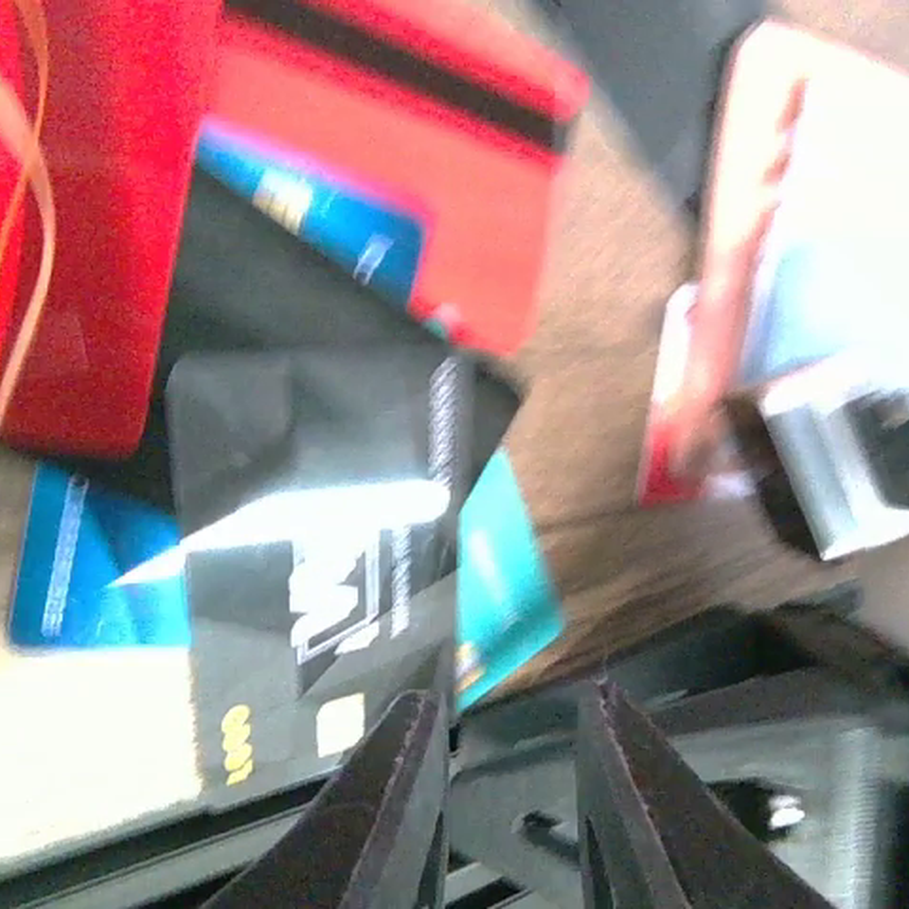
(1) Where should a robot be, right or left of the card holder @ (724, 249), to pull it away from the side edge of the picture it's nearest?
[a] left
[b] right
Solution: [a]
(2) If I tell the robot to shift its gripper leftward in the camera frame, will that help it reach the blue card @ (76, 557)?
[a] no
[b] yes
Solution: [b]
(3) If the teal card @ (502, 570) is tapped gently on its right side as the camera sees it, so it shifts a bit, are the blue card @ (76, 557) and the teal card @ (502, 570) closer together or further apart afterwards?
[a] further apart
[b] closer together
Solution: [b]
